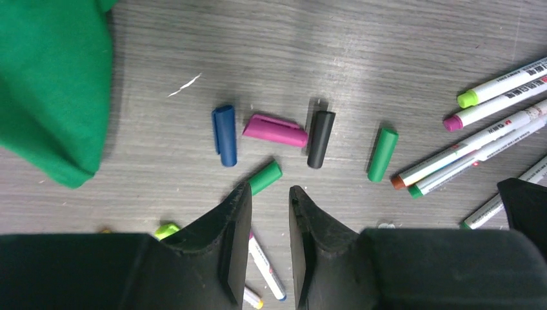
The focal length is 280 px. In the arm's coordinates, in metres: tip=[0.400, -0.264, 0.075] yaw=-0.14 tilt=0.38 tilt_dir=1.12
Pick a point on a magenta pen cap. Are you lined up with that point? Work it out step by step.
Magenta pen cap: pixel (266, 128)
Going straight down, the gripper lands at: (260, 147)
Gap right in the picture ≈ 0.003 m
Gap up in the picture ≈ 0.019 m
Picture right, in the arm's axes = (cos(yaw), sin(yaw)) = (cos(-0.14), sin(-0.14)) = (0.990, -0.140)
Picture up, in the arm's axes = (-sin(yaw), cos(yaw)) = (0.140, 0.990)
Move = gap right × picture right + gap up × picture up = 0.003 × (0.990, -0.140) + 0.019 × (0.140, 0.990) = (0.006, 0.018) m
New position = tip + move = (0.400, -0.264) + (0.006, 0.018) = (0.406, -0.246) m
Distance to move = √(0.006² + 0.018²) = 0.019 m
Lined up (within 0.02 m)? 0.019 < 0.02, so yes
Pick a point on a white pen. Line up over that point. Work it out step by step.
White pen: pixel (517, 77)
Going straight down, the gripper lands at: (260, 147)
Gap right in the picture ≈ 0.160 m
Gap up in the picture ≈ 0.048 m
Picture right, in the arm's axes = (cos(yaw), sin(yaw)) = (cos(-0.14), sin(-0.14)) = (0.990, -0.140)
Picture up, in the arm's axes = (-sin(yaw), cos(yaw)) = (0.140, 0.990)
Move = gap right × picture right + gap up × picture up = 0.160 × (0.990, -0.140) + 0.048 × (0.140, 0.990) = (0.165, 0.025) m
New position = tip + move = (0.400, -0.264) + (0.165, 0.025) = (0.565, -0.239) m
Distance to move = √(0.165² + 0.025²) = 0.167 m
Lined up before the move (within 0.02 m)? 0.167 ≥ 0.02, so no
